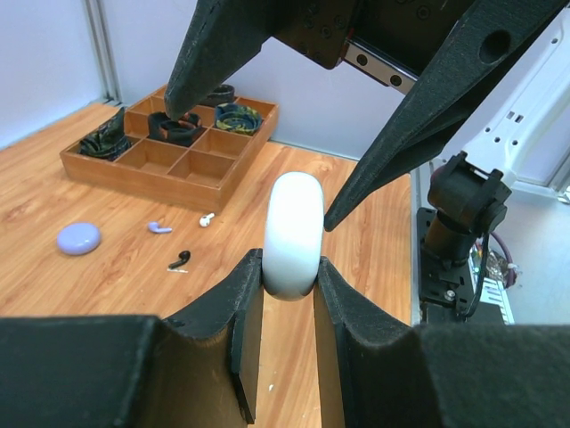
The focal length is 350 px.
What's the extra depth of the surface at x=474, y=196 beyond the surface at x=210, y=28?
Roughly 10.7in farther from the camera.
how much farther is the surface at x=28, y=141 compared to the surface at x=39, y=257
Depth difference is 7.9in.
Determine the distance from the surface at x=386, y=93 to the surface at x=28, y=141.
They're about 27.1in apart.
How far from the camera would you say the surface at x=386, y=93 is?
Depth: 27.8in.
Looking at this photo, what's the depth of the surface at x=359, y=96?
28.5in or so.
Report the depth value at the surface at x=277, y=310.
16.2in from the camera.
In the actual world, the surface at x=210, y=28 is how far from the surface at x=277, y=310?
My estimate is 13.1in.
